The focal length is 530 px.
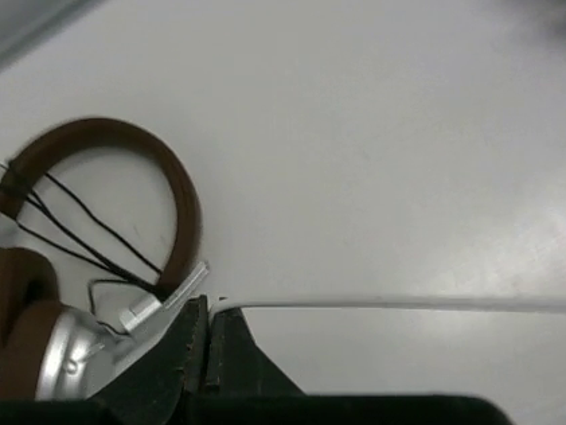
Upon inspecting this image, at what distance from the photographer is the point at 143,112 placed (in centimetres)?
37.6

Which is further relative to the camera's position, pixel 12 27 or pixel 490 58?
pixel 12 27

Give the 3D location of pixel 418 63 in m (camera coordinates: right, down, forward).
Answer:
(0.085, -0.094, 0.349)

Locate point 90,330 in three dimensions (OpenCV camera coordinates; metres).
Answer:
(-0.110, 0.067, 0.289)

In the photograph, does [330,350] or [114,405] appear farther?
[330,350]

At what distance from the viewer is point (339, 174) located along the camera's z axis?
13.41 inches

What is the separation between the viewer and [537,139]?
325 millimetres

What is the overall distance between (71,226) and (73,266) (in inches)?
1.14

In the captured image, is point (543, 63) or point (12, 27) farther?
point (12, 27)

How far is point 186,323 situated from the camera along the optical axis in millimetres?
120

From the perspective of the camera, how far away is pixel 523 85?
33.4cm

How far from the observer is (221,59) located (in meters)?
0.38

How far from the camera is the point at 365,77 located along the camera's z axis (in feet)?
1.16

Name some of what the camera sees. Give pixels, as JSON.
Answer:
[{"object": "thin white cable", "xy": [436, 307]}]

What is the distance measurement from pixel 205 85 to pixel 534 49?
210 mm

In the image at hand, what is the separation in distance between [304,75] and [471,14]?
11.0 centimetres

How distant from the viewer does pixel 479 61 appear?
13.50 inches

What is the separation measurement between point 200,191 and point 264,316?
9.4cm
